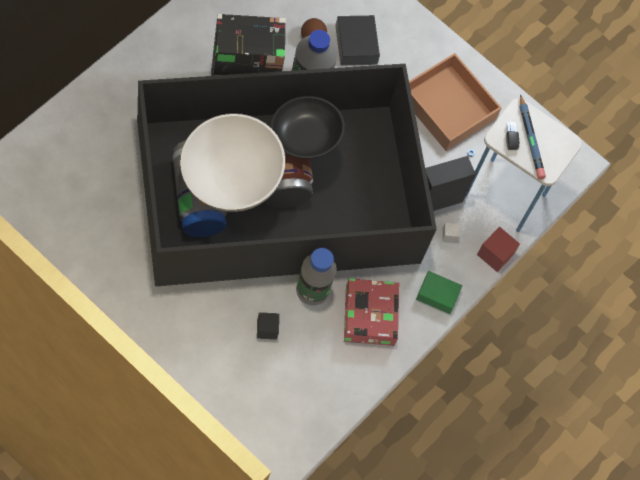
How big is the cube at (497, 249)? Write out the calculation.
Actual size ≈ 5.1 cm
Endpoints: (487, 262), (510, 235)
Size in pixels = sqrt((510 - 487)^2 + (262 - 235)^2) = 35 px
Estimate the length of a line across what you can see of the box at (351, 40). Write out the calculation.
Actual size ≈ 6.1 cm
Endpoints: (337, 42), (377, 37)
Size in pixels = sqrt((377 - 337)^2 + (42 - 37)^2) = 40 px
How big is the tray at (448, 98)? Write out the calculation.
Actual size ≈ 12.0 cm
Endpoints: (426, 71), (475, 131)
Size in pixels = sqrt((475 - 426)^2 + (131 - 71)^2) = 77 px
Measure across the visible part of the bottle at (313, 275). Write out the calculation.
Actual size ≈ 4.5 cm
Endpoints: (301, 271), (332, 281)
Size in pixels = sqrt((332 - 301)^2 + (281 - 271)^2) = 33 px
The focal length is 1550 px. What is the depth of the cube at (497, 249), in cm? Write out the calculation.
Distance from the camera = focal length * actual size / size in pixels = 1550 * 5.1 / 35 = 225.9 cm
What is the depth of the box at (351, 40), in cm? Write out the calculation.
Distance from the camera = focal length * actual size / size in pixels = 1550 * 6.1 / 40 = 236.4 cm
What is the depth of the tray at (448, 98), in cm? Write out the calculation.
Distance from the camera = focal length * actual size / size in pixels = 1550 * 12.0 / 77 = 241.6 cm
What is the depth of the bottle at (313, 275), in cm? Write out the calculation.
Distance from the camera = focal length * actual size / size in pixels = 1550 * 4.5 / 33 = 211.4 cm
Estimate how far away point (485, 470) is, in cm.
281.1
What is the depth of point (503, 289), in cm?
296.2
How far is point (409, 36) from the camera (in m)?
2.365
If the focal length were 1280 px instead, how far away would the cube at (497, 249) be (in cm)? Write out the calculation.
Distance from the camera = focal length * actual size / size in pixels = 1280 * 5.1 / 35 = 186.5 cm
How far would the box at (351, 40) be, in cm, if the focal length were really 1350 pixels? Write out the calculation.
Distance from the camera = focal length * actual size / size in pixels = 1350 * 6.1 / 40 = 205.9 cm
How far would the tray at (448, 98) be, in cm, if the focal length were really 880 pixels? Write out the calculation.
Distance from the camera = focal length * actual size / size in pixels = 880 * 12.0 / 77 = 137.1 cm
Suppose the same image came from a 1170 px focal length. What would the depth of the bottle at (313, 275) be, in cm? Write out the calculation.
Distance from the camera = focal length * actual size / size in pixels = 1170 * 4.5 / 33 = 159.5 cm
